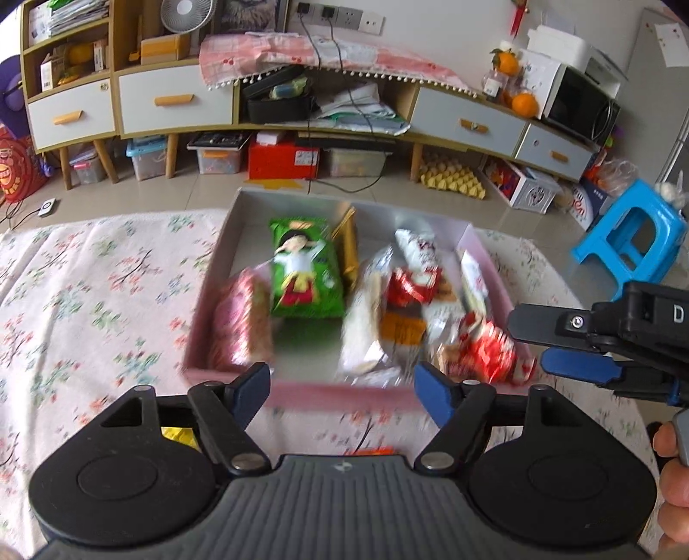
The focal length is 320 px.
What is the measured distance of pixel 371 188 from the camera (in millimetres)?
1024

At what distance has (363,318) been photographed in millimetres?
222

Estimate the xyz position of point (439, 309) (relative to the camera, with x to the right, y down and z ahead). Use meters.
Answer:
(0.081, 0.014, 0.256)

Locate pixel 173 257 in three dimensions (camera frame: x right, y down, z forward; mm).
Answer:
(-157, -33, 270)

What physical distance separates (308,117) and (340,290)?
31.59 inches

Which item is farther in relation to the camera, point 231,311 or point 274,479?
point 231,311

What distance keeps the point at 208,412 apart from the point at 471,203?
1210 millimetres

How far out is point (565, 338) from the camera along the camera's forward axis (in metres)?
0.116

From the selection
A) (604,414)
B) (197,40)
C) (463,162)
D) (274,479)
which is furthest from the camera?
(463,162)

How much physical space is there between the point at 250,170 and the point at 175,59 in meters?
0.438

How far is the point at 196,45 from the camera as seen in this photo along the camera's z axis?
68.2cm

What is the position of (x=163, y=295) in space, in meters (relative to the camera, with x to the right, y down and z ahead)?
(-0.150, 0.002, 0.241)

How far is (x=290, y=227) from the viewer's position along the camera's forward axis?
10.45 inches

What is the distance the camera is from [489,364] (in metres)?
0.199

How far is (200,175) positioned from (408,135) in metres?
0.692

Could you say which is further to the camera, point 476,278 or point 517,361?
point 476,278

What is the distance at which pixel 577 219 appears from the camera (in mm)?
1288

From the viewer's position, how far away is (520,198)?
1.146m

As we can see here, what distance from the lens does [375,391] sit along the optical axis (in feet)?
0.601

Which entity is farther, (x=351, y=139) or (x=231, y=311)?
(x=351, y=139)

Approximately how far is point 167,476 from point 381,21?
127.3 centimetres

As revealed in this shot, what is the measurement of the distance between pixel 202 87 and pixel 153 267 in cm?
72.9

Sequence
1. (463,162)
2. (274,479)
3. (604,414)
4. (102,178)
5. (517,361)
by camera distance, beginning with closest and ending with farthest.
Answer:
(274,479) → (517,361) → (604,414) → (102,178) → (463,162)
